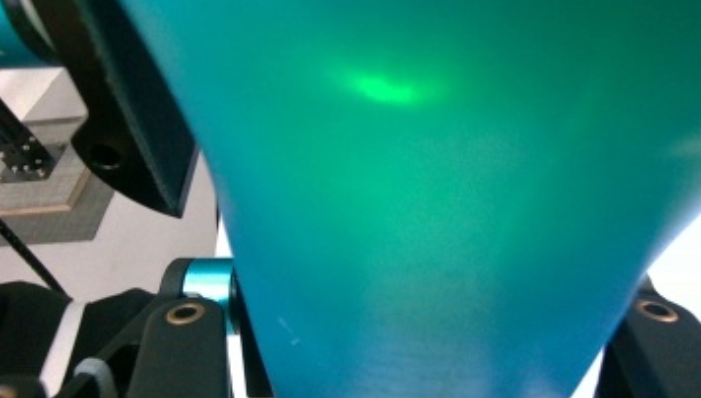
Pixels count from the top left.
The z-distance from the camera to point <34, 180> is 1.31 meters.
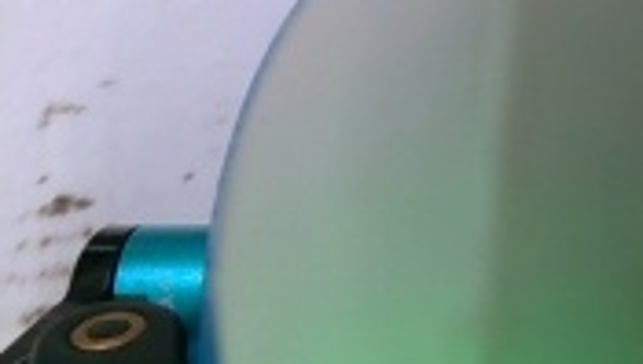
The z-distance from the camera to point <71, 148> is 0.28 meters.
